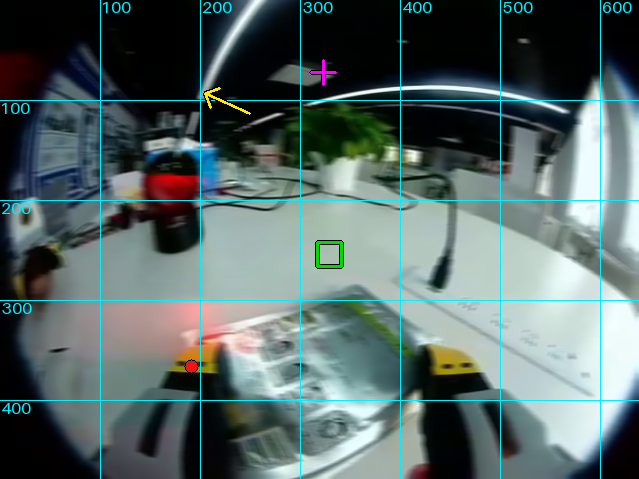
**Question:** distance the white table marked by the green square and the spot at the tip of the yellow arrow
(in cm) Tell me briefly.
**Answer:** approx 575.9 cm

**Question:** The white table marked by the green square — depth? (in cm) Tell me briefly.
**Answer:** Close to 26.7 cm.

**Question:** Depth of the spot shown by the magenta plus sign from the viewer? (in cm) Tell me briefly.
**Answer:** Approximately 286.0 cm.

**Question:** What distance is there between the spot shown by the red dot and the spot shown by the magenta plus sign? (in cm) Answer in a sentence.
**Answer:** My estimate is 423.8 cm.

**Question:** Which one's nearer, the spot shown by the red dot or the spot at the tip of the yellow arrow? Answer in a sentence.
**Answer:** Pretty sure it's the spot shown by the red dot.

